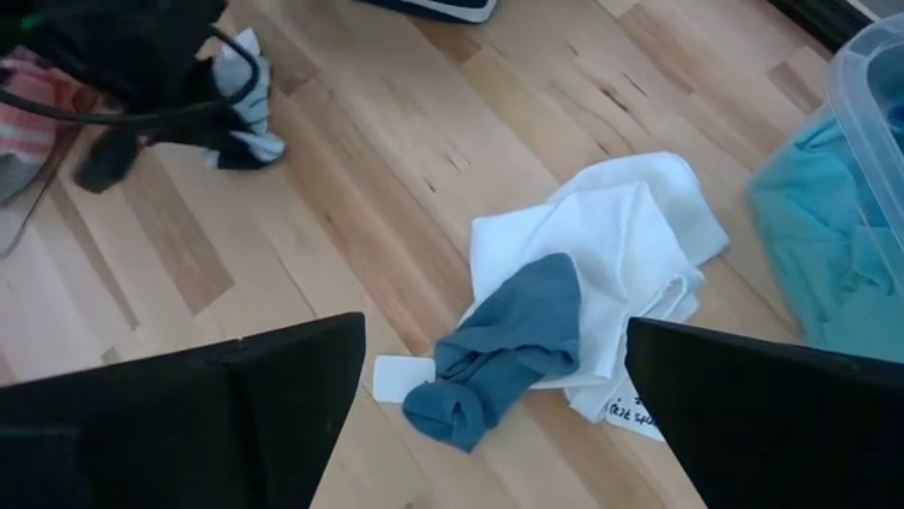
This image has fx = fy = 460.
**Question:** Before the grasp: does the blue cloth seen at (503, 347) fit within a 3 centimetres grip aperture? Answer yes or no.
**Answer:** No

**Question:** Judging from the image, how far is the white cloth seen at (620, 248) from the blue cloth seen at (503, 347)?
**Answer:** ~10.1 centimetres

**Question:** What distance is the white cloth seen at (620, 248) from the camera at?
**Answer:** ~29.9 centimetres

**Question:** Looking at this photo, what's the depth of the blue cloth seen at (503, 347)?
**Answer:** ~28.1 centimetres

